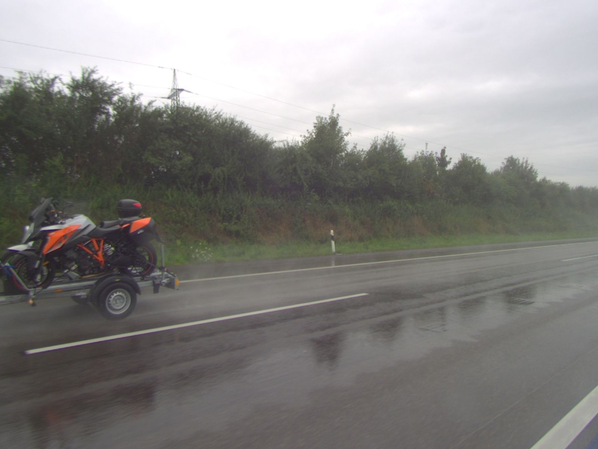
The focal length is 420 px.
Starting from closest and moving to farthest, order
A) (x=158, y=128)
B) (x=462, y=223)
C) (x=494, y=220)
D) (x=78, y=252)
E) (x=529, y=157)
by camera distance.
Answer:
(x=78, y=252) → (x=158, y=128) → (x=462, y=223) → (x=494, y=220) → (x=529, y=157)

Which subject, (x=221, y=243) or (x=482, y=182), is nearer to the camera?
(x=221, y=243)

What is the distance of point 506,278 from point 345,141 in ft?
74.9

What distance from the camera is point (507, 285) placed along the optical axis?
30.9ft

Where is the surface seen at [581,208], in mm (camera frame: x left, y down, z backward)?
(-37348, -2094, -56833)

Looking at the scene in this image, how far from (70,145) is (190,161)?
5.65 meters

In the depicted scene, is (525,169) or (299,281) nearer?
(299,281)

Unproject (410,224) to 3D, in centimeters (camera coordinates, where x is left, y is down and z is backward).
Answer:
(-768, 0, -2910)

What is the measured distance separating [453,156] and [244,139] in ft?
81.1

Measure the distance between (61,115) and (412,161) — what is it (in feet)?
84.7

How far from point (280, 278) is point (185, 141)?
1465 centimetres

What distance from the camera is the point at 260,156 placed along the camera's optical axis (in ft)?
83.0

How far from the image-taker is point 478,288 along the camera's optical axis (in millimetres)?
9063

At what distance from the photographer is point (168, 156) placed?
20437 mm

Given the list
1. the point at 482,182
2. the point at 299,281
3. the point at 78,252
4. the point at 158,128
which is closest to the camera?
the point at 78,252

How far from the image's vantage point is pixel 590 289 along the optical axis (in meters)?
9.14

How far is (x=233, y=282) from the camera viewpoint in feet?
30.2

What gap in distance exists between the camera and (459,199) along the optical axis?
4097 centimetres

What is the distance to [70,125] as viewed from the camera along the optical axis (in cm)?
1719

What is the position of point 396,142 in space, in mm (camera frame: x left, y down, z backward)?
(-7695, -6196, -33264)

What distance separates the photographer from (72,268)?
592cm

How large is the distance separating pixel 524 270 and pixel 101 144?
1764 centimetres
